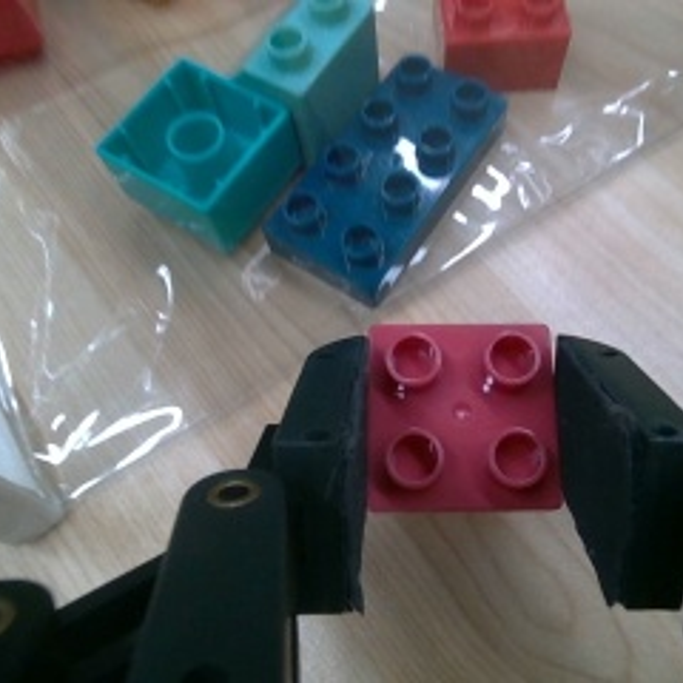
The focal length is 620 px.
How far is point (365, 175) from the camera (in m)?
0.148
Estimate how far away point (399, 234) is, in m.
0.142
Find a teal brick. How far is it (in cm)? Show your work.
Pixel: (197, 152)
Edges: (157, 212), (247, 92)
Size in pixels = √((247 − 157)² + (212 − 92)²) = 150 px
Actual size ≈ 3.4 cm
Distance from the camera = focal length × actual size ÷ size in pixels = 620 × 3.4 ÷ 150 = 14.1 cm
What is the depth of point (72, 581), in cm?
12.6
